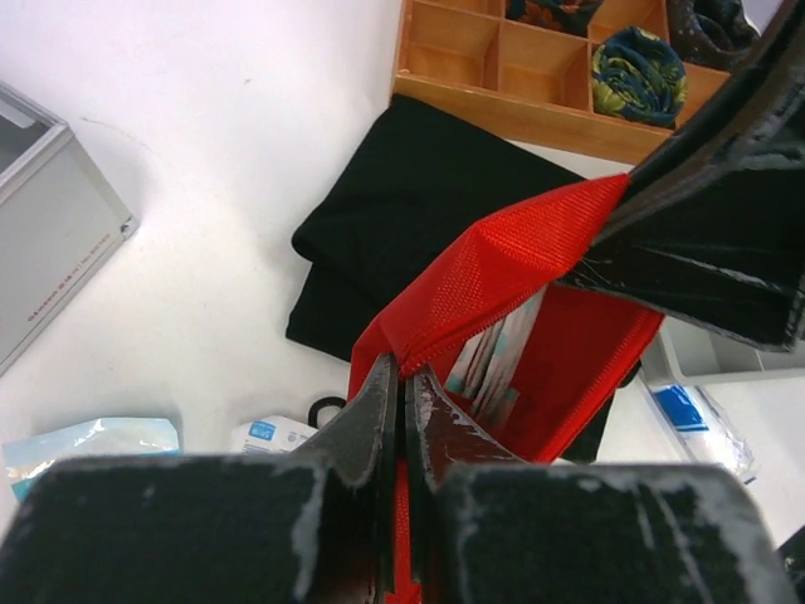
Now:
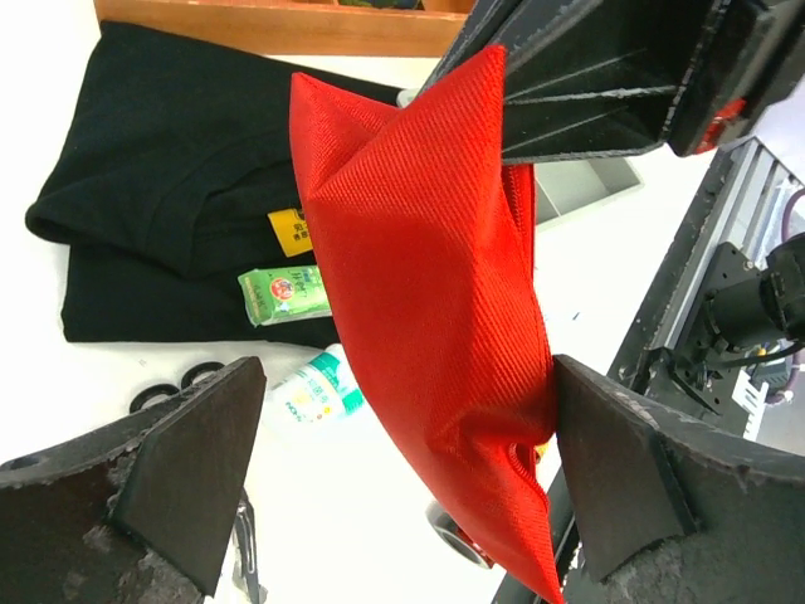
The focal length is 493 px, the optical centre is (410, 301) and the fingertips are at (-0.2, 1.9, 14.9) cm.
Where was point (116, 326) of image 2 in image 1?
[324, 337]
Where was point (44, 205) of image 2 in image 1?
[308, 229]
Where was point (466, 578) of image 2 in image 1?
out of view
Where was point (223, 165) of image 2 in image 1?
[446, 230]
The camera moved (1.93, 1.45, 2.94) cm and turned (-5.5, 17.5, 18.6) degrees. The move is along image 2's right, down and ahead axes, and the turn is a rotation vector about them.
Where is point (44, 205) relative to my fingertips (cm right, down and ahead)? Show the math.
In image 1: (308, 229)
Lens distortion: too large to triangulate
Estimated depth ~ 28.2 cm
Right of the camera ~ -21.2 cm
Down from the camera ~ -5.5 cm
From the fingertips = (right, down, depth) - fingertips = (-21.2, -5.5, 28.2) - (-0.2, 1.9, 14.9) = (-21.0, -7.4, 13.3) cm
Between the fingers? no
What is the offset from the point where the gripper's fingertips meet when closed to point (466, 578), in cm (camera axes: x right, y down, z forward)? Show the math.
In image 1: out of view, so can't triangulate
Estimated depth ~ 33.6 cm
Right of the camera ~ 3.9 cm
Down from the camera ~ 19.1 cm
From the fingertips = (right, down, depth) - fingertips = (3.9, 19.1, 33.6) - (-0.2, 1.9, 14.9) = (4.1, 17.2, 18.7) cm
Between the fingers? no
